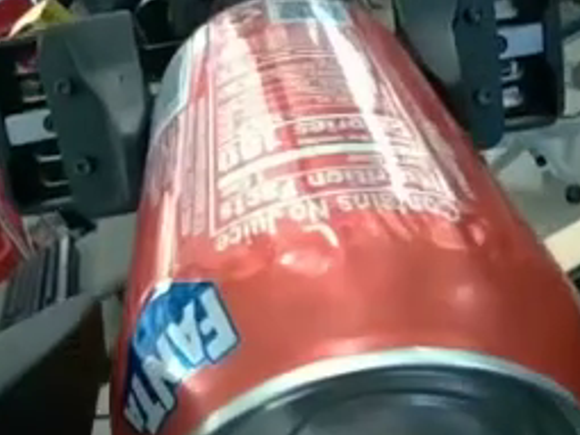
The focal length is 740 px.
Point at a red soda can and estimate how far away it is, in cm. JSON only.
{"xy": [358, 401], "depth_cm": 7.6}
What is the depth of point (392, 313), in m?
0.077
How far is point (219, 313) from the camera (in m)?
0.082
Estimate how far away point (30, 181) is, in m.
0.233
